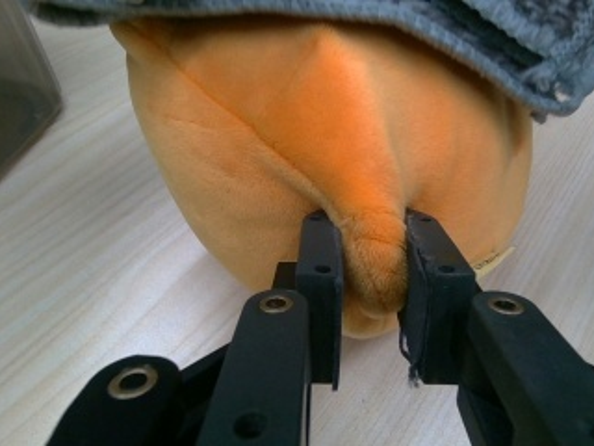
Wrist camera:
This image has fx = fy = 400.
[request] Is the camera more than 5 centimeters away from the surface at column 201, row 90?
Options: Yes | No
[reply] Yes
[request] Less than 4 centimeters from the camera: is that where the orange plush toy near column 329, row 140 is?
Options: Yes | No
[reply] No
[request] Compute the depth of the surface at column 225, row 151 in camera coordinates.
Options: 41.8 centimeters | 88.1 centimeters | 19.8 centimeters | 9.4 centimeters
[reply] 9.4 centimeters
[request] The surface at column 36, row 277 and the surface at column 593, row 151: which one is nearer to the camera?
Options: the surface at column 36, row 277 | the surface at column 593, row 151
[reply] the surface at column 36, row 277
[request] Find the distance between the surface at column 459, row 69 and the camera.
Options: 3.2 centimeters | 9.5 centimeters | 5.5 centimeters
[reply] 9.5 centimeters
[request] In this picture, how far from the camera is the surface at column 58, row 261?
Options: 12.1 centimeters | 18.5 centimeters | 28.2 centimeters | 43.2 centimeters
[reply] 18.5 centimeters
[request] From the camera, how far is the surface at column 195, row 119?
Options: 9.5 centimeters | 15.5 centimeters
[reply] 9.5 centimeters
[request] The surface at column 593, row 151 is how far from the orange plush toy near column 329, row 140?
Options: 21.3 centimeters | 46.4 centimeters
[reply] 21.3 centimeters
